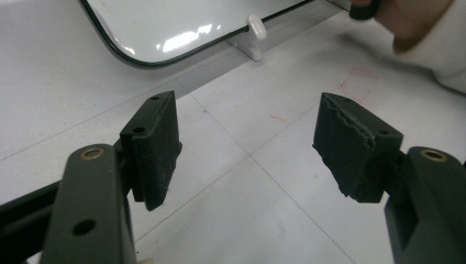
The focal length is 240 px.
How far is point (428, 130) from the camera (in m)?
0.206
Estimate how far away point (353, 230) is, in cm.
14.7
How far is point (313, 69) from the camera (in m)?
0.232
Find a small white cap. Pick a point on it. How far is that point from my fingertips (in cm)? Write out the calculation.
Where the fingertips would meet: pixel (243, 121), depth ~ 10.8 cm
Small white cap: pixel (256, 26), depth ~ 20.2 cm
Ahead = object depth - fingertip depth = 20.2 - 10.8 = 9.4 cm
Right of the fingertips ~ 1.5 cm
Down from the fingertips ~ -8.5 cm
Distance = sqrt(ahead**2 + right**2 + down**2) = sqrt(9.4**2 + 1.5**2 + (-8.5)**2) = 12.8 cm
